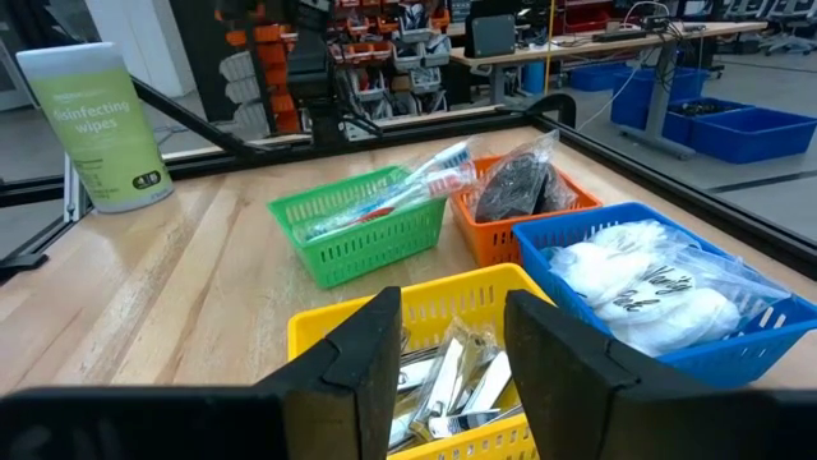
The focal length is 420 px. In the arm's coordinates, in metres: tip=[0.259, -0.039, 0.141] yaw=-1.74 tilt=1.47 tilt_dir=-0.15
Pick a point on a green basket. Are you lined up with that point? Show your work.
Green basket: at (364, 230)
Where the gripper would land if it went straight down: below the picture
Error right in the picture ≈ -0.062 m
Error up in the picture ≈ 0.245 m
Picture right, in the arm's axes = (cos(yaw), sin(yaw)) = (cos(-1.74), sin(-1.74)) = (-0.168, -0.986)
Picture up, in the arm's axes = (-sin(yaw), cos(yaw)) = (0.986, -0.168)
Move = error right × picture right + error up × picture up = -0.062 × (-0.168, -0.986) + 0.245 × (0.986, -0.168) = (0.252, 0.020) m
Target = tip + move = (0.259, -0.039) + (0.252, 0.020) = (0.511, -0.019) m
Distance to move = √(0.252² + 0.020²) = 0.253 m
Lined up (within 0.02 m)? 0.253 ≥ 0.02, so no
